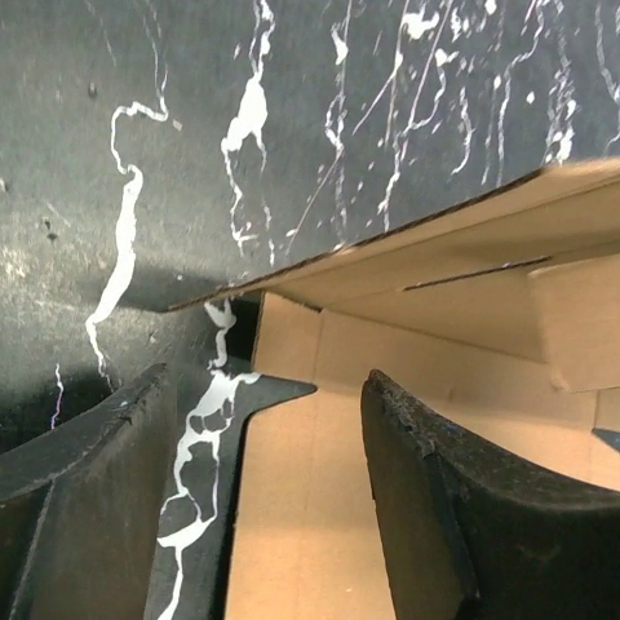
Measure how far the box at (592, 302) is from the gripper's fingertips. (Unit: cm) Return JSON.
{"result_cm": 7.9}
